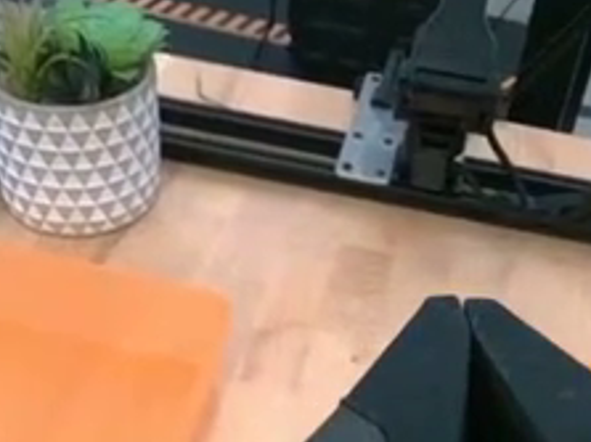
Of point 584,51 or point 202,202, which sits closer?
point 202,202

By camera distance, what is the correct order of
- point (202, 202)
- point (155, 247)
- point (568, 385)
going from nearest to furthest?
point (568, 385), point (155, 247), point (202, 202)

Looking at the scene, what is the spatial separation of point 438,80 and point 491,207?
0.14 m

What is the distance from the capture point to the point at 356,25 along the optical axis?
234.3cm

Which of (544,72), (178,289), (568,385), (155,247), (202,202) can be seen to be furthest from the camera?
(544,72)

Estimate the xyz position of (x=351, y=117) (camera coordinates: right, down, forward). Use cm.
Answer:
(5.7, -10.2, 84.5)

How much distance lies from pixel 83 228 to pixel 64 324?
101 millimetres

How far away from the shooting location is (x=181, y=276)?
2.270 ft

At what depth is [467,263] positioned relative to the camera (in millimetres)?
725

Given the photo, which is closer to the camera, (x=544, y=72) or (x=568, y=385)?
(x=568, y=385)

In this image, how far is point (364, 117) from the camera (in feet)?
2.77

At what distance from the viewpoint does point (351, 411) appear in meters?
0.07

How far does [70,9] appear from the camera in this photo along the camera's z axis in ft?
2.23

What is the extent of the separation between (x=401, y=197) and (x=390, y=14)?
5.284 feet

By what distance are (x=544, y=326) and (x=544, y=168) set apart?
0.22m

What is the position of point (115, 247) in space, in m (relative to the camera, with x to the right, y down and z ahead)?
(-0.142, 0.021, 0.711)

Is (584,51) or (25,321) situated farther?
(584,51)

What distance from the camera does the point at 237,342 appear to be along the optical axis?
2.106 feet

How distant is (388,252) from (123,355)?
23.5cm

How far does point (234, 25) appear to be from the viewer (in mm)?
2720

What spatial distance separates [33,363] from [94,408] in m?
0.06

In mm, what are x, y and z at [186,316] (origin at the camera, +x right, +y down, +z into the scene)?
(-72, 65, 601)

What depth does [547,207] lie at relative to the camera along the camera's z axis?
753 mm
